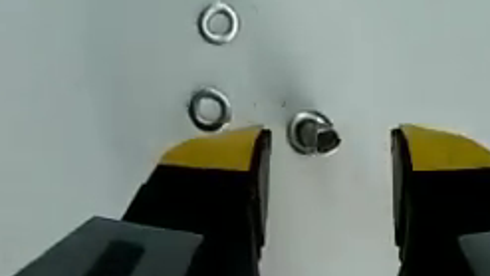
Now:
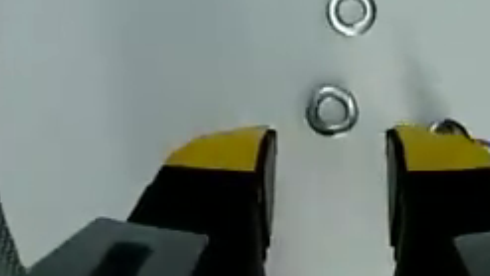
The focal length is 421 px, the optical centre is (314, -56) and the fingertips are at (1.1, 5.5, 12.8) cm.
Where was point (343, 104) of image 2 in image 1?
[220, 103]
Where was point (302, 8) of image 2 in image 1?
[180, 24]
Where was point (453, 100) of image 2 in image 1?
[319, 93]
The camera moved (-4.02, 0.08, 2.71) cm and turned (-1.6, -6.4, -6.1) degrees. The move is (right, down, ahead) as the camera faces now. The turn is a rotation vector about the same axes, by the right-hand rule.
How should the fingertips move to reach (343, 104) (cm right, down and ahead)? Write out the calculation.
Same point in image 1: (220, 103)
Lens distortion: too large to triangulate
Depth ~ 15.3 cm
Right of the camera ~ 1.1 cm
Down from the camera ~ 6.1 cm
Offset = (right, down, depth) - fingertips = (1.1, 6.1, 15.3) - (1.1, 5.5, 12.8) = (0.0, 0.6, 2.5) cm
Between the fingers? no
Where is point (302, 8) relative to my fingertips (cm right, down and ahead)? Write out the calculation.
Same point in image 1: (180, 24)
Lens distortion: too large to triangulate
Depth ~ 16.5 cm
Right of the camera = (x - centre x) * depth / focal length = (302 - 314) * 16.5 / 421 = -0.5 cm
Down from the camera = (y - centre y) * depth / focal length = (8 - (-56)) * 16.5 / 421 = 2.5 cm
Offset = (right, down, depth) - fingertips = (-0.5, 2.5, 16.5) - (1.1, 5.5, 12.8) = (-1.6, -3.0, 3.7) cm
Between the fingers? no
